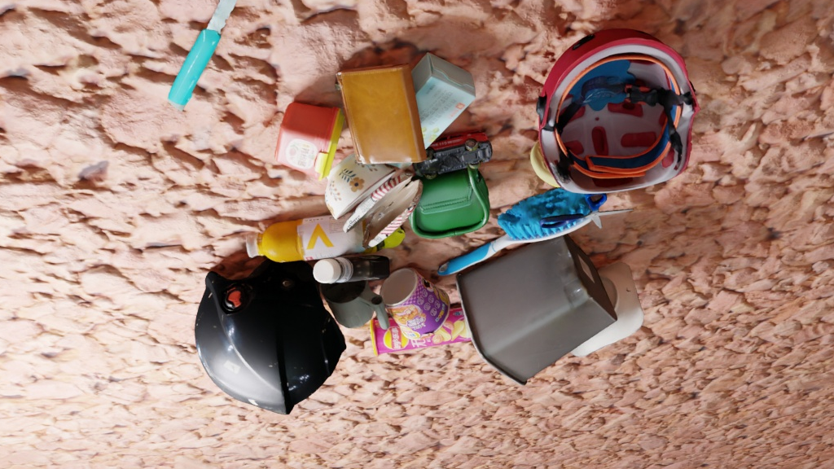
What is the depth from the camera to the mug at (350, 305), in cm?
133.1
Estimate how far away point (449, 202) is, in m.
1.13
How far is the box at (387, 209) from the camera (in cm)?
111.2
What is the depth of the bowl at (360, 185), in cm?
109.4
